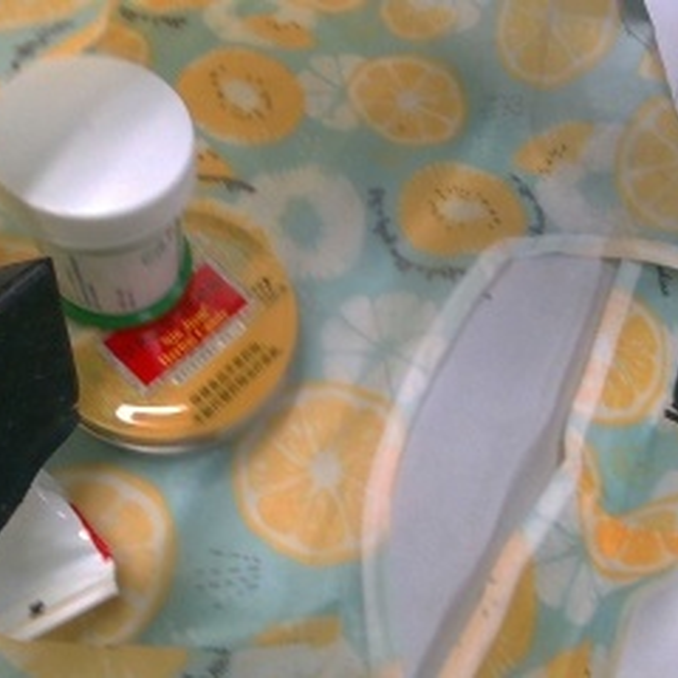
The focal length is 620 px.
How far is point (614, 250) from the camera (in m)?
0.225
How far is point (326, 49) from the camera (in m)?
0.250
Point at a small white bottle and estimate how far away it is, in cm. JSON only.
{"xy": [86, 142], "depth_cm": 12.1}
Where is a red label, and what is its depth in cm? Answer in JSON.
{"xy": [151, 346], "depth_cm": 16.1}
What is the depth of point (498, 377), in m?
0.201
